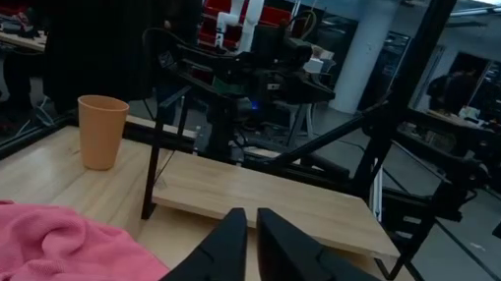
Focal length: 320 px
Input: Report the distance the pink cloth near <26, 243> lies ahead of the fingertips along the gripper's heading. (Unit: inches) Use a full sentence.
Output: For the fingertips to be even with the pink cloth near <26, 243>, the arm must advance 8.3 in.
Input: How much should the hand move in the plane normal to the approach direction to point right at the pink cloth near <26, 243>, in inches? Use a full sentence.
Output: To line the gripper up with the pink cloth near <26, 243> in its own frame, it should move 9.3 in to the left and 5.6 in down.
